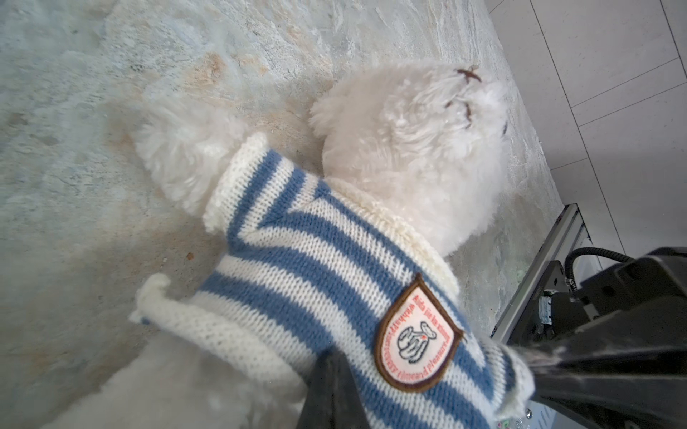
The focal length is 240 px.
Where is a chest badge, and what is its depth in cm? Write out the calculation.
Pixel: (418, 334)
Edge pixels: (385, 379), (443, 309)
Span in pixels = √((443 − 385)² + (379 − 309)²) = 91 px
Real span ≈ 3.5 cm
Distance from the camera = focal length × real span ÷ span in pixels = 240 × 3.5 ÷ 91 = 9.2 cm
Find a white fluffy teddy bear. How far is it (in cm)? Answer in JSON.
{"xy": [332, 273], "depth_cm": 9.2}
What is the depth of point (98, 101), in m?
0.129
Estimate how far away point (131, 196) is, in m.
0.129
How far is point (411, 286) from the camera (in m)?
0.097
